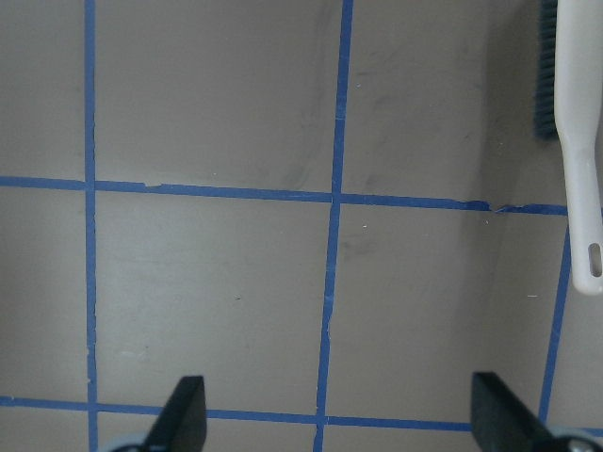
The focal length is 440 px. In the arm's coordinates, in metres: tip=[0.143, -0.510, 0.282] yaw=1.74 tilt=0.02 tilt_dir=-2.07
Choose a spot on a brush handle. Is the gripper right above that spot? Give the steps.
Brush handle: at (578, 42)
Going straight down, the gripper lands at: (320, 259)
Gap right in the image ≈ 0.215 m
Gap up in the image ≈ 0.190 m
Image right, in the arm's axes = (cos(yaw), sin(yaw)) = (cos(1.74), sin(1.74)) = (-0.168, 0.986)
Image up, in the arm's axes = (-sin(yaw), cos(yaw)) = (-0.986, -0.168)
Move = gap right × image right + gap up × image up = 0.215 × (-0.168, 0.986) + 0.190 × (-0.986, -0.168) = (-0.223, 0.180) m
Target = tip + move = (0.143, -0.510) + (-0.223, 0.180) = (-0.080, -0.330) m
Distance to move = √((-0.223)² + 0.180²) = 0.287 m
Lined up (within 0.02 m)? 0.287 ≥ 0.02, so no
